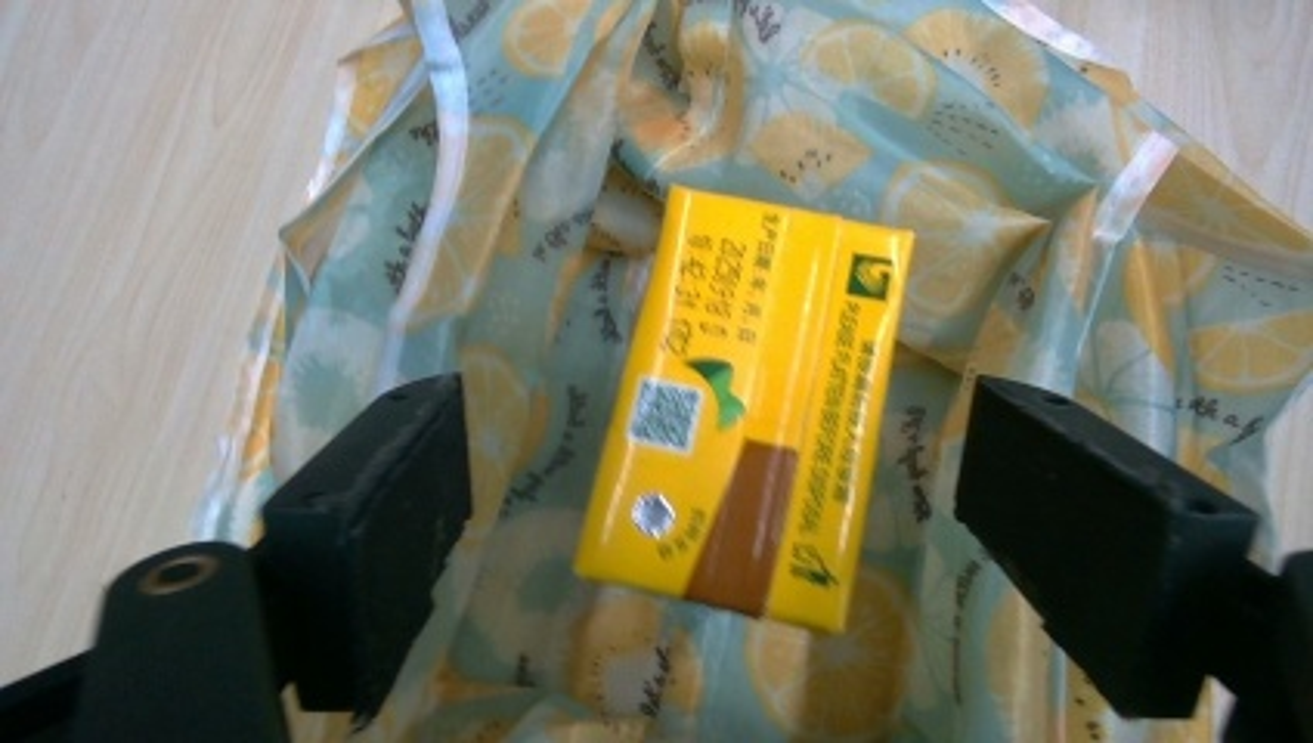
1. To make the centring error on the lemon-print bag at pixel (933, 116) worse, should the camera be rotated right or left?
Left.
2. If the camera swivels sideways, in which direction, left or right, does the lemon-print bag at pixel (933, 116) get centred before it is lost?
Right.
